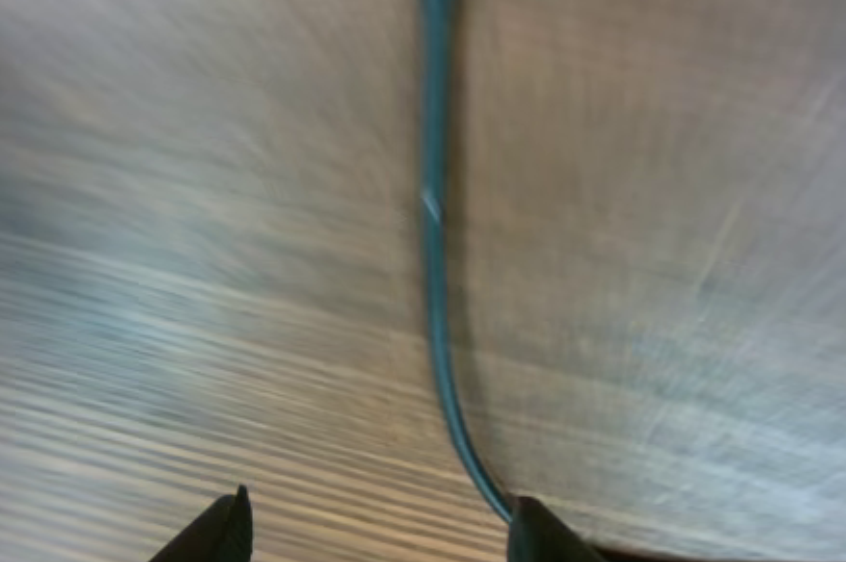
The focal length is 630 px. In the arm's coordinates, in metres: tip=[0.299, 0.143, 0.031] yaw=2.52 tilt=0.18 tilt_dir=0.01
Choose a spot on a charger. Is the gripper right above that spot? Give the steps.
Charger: at (434, 299)
Where the gripper would land: (409, 362)
Gap right in the picture ≈ 0.005 m
Gap up in the picture ≈ 0.016 m
Picture right, in the arm's axes = (cos(yaw), sin(yaw)) = (cos(2.52), sin(2.52)) = (-0.813, 0.582)
Picture up, in the arm's axes = (-sin(yaw), cos(yaw)) = (-0.582, -0.813)
Move = gap right * picture right + gap up * picture up = 0.005 * (-0.813, 0.582) + 0.016 * (-0.582, -0.813) = (-0.013, -0.010) m
Target = tip + move = (0.299, 0.143) + (-0.013, -0.010) = (0.286, 0.133) m
Length of the move = sqrt((-0.013)^2 + (-0.010)^2) = 0.016 m
Lined up (within 0.02 m)? 0.016 < 0.02, so yes
